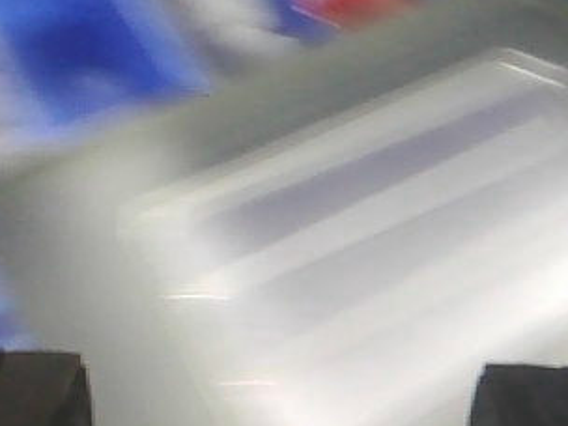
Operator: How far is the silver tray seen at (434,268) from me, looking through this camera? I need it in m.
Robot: Looks like 0.431 m.
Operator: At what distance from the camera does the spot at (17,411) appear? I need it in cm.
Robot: I'd say 10.4 cm.
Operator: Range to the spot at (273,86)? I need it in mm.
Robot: The camera is 454 mm from the spot at (273,86).
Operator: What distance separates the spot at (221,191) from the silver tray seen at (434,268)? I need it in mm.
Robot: 106 mm or so.
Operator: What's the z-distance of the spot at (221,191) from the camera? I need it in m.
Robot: Roughly 0.414 m.
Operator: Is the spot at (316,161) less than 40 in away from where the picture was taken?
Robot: yes
